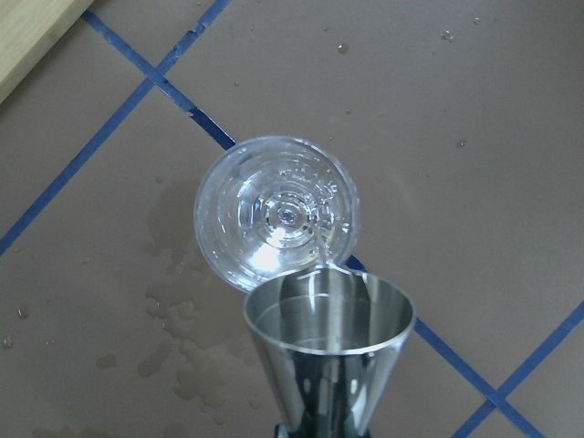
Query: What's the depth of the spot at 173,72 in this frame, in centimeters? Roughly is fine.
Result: Somewhere near 36 cm.
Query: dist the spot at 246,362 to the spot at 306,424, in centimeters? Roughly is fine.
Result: Best guess: 21 cm.
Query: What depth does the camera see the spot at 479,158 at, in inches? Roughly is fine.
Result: Close to 14 in.
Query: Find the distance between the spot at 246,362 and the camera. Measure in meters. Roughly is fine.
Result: Looks like 0.36 m.
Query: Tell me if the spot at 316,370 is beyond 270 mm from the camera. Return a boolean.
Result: false
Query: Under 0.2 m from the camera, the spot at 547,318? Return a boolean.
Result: false
